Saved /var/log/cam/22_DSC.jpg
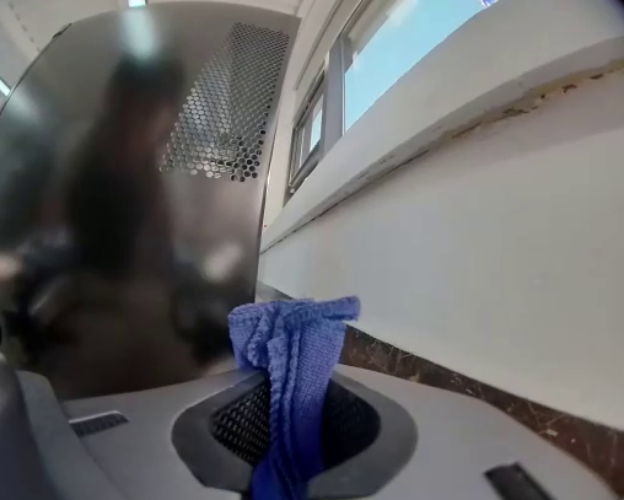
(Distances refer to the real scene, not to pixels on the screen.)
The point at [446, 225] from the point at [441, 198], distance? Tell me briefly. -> About 0.027 m, straight-line.
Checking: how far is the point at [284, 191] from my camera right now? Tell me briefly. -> The depth is 1.979 m.
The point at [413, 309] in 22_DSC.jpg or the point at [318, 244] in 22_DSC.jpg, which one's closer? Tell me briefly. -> The point at [413, 309] in 22_DSC.jpg, I think.
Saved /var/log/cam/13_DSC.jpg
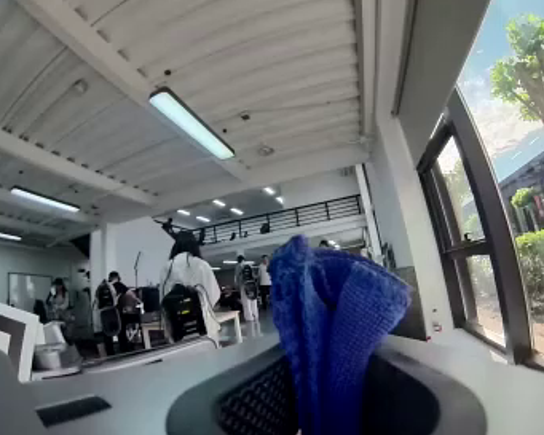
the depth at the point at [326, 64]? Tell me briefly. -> 1.986 m.
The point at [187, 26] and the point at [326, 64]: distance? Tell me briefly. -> ~1.249 m
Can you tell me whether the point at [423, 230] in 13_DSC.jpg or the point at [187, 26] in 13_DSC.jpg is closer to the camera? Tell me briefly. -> The point at [187, 26] in 13_DSC.jpg is nearer the lens.
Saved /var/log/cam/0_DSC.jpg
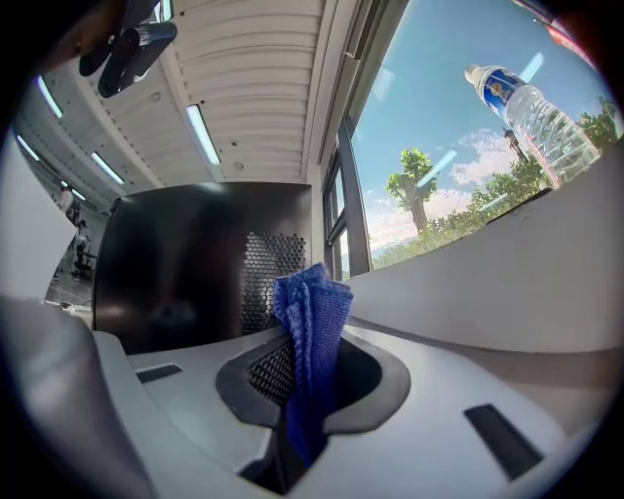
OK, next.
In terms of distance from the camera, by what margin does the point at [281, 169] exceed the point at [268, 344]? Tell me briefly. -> Roughly 2.932 m farther from the camera.
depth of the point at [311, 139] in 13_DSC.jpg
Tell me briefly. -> I'd say 3.262 m.
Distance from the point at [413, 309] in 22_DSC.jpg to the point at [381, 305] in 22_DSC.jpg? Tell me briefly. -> About 0.046 m, straight-line.
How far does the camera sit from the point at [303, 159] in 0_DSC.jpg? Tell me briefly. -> It's roughly 2.605 m from the lens.
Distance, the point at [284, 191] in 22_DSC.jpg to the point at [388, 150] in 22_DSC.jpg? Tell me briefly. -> Close to 1.906 m.
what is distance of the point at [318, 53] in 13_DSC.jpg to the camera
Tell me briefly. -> That's 1.862 m.
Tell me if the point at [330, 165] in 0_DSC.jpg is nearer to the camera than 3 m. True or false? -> True.
